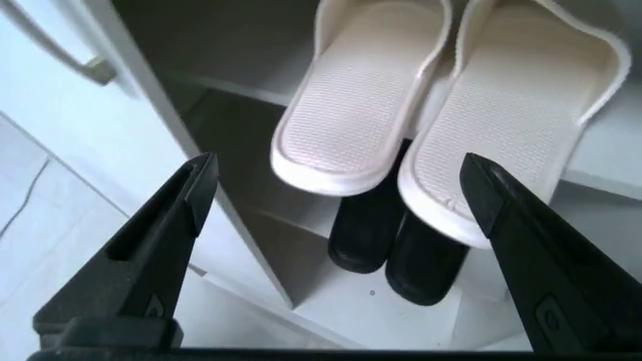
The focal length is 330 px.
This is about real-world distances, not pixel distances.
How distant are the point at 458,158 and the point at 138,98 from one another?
0.183 metres

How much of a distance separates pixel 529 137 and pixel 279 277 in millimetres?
560

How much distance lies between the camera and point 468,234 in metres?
0.146

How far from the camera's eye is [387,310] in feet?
1.976

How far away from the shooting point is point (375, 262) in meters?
0.396

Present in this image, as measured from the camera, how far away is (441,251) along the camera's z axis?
38.8 centimetres

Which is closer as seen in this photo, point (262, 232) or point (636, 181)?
point (636, 181)

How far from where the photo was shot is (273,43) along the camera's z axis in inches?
10.07

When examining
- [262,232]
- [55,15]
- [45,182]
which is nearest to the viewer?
[55,15]

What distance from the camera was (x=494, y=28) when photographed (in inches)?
8.28

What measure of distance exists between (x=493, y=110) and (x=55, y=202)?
1254mm

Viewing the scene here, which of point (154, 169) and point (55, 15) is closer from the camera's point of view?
point (55, 15)

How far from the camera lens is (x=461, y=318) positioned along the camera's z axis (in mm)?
542

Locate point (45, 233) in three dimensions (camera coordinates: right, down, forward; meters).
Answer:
(-0.809, 0.160, 0.968)

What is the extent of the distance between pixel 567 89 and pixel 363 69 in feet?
0.387

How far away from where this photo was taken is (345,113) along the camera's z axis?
193 mm

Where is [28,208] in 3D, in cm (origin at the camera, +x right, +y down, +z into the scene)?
(-90.7, 9.1, 102.2)

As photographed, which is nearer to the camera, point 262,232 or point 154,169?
point 154,169

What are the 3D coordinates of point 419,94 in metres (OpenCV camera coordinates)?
(0.063, -0.052, 0.203)

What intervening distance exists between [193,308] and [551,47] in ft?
2.801

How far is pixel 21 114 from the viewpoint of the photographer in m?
0.319

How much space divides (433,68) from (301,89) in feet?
0.284

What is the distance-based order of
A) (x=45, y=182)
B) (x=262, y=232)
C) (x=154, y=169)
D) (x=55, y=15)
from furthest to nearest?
1. (x=45, y=182)
2. (x=262, y=232)
3. (x=154, y=169)
4. (x=55, y=15)
